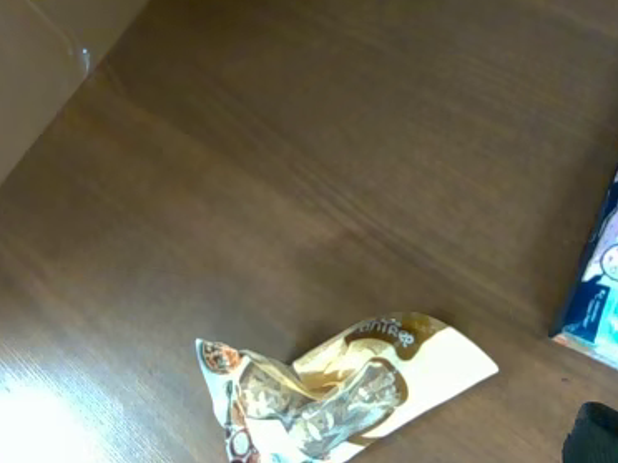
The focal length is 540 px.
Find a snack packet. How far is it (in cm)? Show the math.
Pixel: (304, 412)
Opposite edges: (225, 428), (482, 352)
Size in pixels = sqrt((482 - 225)**2 + (428 - 352)**2) = 268 px
Real size ~ 19.8 cm
Distance from the camera = focal length * real size / size in pixels = 540 * 19.8 / 268 = 39.9 cm
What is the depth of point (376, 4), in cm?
53.6
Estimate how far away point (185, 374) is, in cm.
46.9
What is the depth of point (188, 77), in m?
0.561
